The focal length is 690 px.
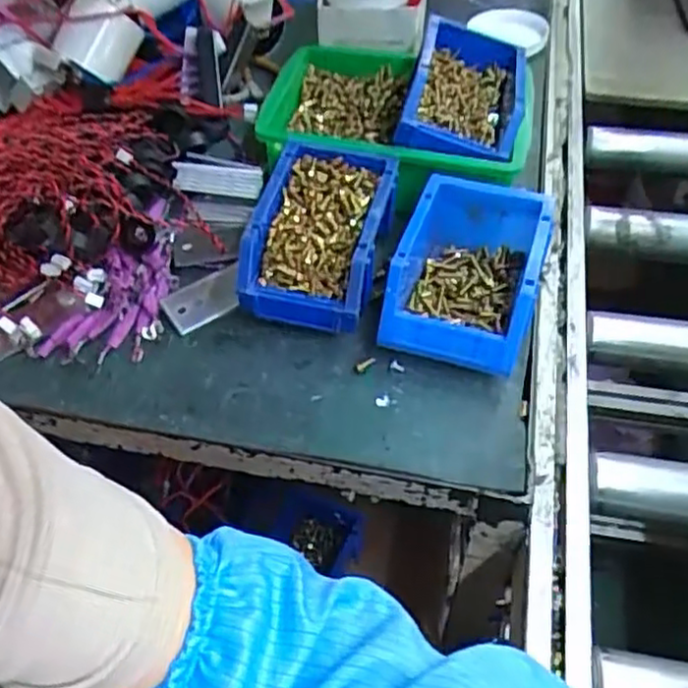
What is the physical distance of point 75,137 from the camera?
64.7cm

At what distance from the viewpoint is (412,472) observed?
0.49 metres

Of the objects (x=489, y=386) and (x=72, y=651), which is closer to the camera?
(x=72, y=651)

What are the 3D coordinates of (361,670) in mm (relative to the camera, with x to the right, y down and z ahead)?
(7, 130, 277)

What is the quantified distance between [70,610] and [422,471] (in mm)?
300

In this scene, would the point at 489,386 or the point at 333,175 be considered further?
the point at 333,175

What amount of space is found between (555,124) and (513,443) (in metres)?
0.52

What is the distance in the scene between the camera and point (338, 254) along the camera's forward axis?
1.851 ft

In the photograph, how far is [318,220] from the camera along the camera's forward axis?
0.58m

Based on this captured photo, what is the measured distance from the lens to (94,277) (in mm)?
599

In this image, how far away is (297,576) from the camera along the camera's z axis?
0.30 metres

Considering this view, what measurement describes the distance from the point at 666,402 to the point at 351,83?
55.3cm

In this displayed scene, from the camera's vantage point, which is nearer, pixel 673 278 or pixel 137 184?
pixel 137 184

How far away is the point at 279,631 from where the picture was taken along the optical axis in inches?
11.11

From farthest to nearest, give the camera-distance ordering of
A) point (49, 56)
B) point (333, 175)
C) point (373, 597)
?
point (49, 56) > point (333, 175) > point (373, 597)

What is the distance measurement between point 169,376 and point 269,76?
0.42 m

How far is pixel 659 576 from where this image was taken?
1.17m

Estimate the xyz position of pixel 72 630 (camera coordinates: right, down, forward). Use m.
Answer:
(-0.091, 0.096, 0.233)

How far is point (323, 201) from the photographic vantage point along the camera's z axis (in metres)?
0.58

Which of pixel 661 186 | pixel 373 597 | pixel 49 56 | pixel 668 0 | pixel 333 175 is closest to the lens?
pixel 373 597

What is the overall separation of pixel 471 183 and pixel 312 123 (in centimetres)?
20.5

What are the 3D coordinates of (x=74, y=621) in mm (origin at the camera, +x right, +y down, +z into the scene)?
(-91, 93, 233)
